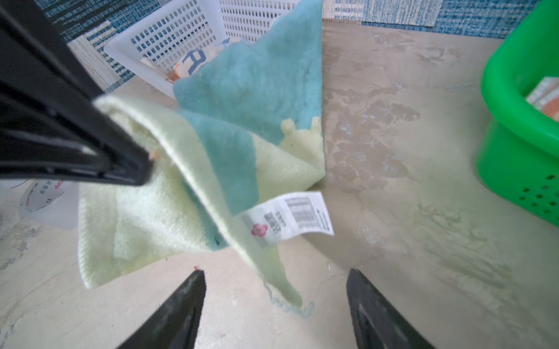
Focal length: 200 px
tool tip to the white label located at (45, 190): 15.8 in
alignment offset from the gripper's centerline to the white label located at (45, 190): left 13.5 in, down 2.7 in
